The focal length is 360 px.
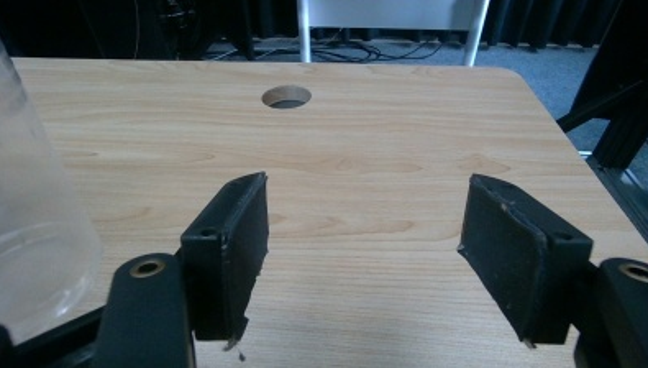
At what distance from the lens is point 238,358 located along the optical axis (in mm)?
167

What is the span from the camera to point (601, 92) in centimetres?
109.0

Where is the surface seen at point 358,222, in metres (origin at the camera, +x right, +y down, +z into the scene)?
(0.022, 0.025, 0.229)

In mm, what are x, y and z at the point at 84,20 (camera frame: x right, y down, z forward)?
(-917, -626, 1373)

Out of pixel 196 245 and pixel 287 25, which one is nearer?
pixel 196 245

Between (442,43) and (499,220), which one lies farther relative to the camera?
(442,43)

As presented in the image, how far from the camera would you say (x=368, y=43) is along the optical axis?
203.0 centimetres

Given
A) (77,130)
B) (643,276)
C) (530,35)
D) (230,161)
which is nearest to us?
(643,276)

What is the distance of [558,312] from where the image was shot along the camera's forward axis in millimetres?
68

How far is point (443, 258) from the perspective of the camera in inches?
8.12

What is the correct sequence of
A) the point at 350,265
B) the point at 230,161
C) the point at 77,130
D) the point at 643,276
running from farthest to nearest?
the point at 77,130
the point at 230,161
the point at 350,265
the point at 643,276

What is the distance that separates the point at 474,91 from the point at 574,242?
1.084 feet

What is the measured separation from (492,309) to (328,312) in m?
0.085

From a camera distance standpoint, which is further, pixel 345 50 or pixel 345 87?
pixel 345 50

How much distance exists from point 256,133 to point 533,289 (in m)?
0.269

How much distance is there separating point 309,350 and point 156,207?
0.145m

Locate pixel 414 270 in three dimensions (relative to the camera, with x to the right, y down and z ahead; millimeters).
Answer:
(51, 49, 201)

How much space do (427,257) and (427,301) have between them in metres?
0.029

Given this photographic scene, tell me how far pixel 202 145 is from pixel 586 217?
0.287 meters

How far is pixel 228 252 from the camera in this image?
2.81 inches

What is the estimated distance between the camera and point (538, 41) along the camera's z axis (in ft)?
6.221

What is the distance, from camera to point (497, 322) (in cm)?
17.6

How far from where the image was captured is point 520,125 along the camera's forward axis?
0.310 meters
